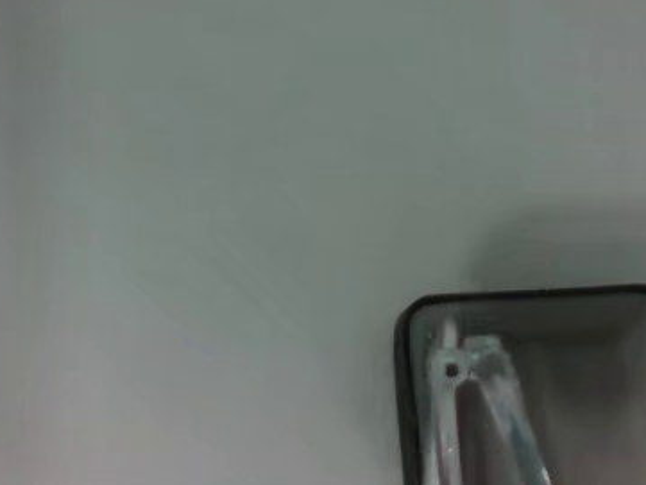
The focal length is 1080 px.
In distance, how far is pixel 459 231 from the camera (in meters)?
0.284

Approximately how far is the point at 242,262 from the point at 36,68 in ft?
0.233

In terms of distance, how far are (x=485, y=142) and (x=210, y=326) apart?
3.46 inches

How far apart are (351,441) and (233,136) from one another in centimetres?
8.3

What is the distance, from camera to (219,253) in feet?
0.897

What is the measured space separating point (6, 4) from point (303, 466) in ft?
0.450

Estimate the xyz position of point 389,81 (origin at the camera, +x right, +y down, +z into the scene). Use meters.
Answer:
(0.018, -0.043, 0.287)

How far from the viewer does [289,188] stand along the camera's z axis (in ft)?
0.915

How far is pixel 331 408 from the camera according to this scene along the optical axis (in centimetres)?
27.1

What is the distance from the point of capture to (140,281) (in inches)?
10.63

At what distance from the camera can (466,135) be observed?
0.288 metres

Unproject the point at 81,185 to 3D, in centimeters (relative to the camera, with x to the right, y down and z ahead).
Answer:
(-6.0, -1.4, 27.1)

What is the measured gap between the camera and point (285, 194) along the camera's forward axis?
27.9 cm

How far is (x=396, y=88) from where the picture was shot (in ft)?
0.942

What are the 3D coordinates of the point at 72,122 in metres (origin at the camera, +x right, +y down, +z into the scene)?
(-0.063, -0.030, 0.272)

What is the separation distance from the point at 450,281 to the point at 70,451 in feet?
0.337

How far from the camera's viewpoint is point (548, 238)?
28.7 centimetres

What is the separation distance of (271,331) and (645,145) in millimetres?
114
